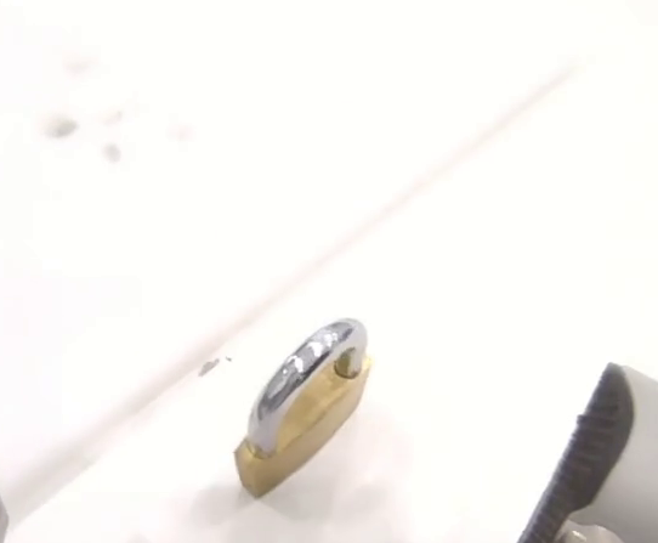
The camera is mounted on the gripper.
**Question:** What's the camera depth reading for the flat white table located at 611,77?
A: 68.6 centimeters B: 108.8 centimeters C: 27.3 centimeters D: 43.3 centimeters
**Answer:** C: 27.3 centimeters

**Question:** does the point at 628,186 sit further than 10 centimeters away from the lens
A: Yes B: No
**Answer:** A: Yes

**Question:** Say the depth of the point at 203,435.
A: 37.4 centimeters B: 79.6 centimeters C: 8.3 centimeters D: 17.6 centimeters
**Answer:** D: 17.6 centimeters

**Question:** camera to the point at 560,237 distance pls
A: 99.3 centimeters B: 22.5 centimeters C: 36.9 centimeters D: 60.6 centimeters
**Answer:** B: 22.5 centimeters

**Question:** From the camera's point of view, which is nearer: the point at 500,52 or the point at 197,289?
A: the point at 500,52 B: the point at 197,289
**Answer:** B: the point at 197,289

**Question:** 42 centimeters: is the point at 100,247 farther than that from the camera?
A: Yes B: No
**Answer:** B: No

